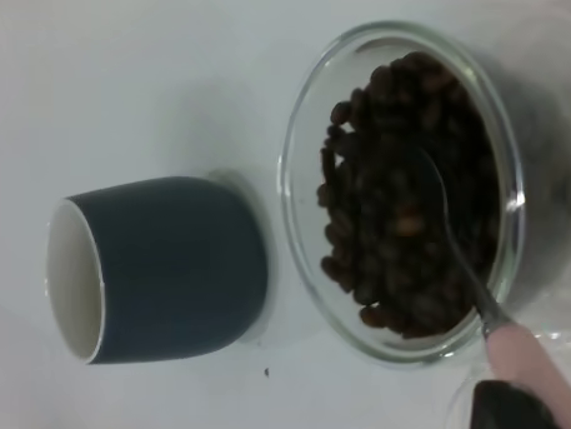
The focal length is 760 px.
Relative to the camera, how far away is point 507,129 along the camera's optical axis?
166mm

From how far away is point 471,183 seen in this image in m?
0.19

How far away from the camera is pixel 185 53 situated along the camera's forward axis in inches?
16.45

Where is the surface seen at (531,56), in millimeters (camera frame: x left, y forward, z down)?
(-77, 244, -49)

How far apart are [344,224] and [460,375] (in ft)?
0.33

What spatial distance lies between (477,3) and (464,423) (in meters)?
0.15

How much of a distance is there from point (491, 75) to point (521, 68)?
0.08 m

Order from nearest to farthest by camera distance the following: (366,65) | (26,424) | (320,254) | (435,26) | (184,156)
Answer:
(366,65) → (320,254) → (435,26) → (184,156) → (26,424)

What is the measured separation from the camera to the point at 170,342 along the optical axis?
349 millimetres

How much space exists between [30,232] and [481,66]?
57.4 centimetres

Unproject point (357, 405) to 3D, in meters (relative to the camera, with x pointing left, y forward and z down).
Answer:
(-0.032, 0.333, 0.084)

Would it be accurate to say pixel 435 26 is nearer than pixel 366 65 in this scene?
No

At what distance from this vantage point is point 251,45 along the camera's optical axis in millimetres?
367

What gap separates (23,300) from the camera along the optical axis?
2.346 feet

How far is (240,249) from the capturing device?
361mm

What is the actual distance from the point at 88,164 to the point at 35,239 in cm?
15.4

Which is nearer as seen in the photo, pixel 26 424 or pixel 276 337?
pixel 276 337

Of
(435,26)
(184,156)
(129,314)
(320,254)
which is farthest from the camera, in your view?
(184,156)

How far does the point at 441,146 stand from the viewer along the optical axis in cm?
19.3

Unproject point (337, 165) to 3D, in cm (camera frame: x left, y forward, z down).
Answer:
(-1.5, 22.0, -1.4)

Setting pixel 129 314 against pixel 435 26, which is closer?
pixel 435 26

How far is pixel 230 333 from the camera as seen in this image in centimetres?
37.4
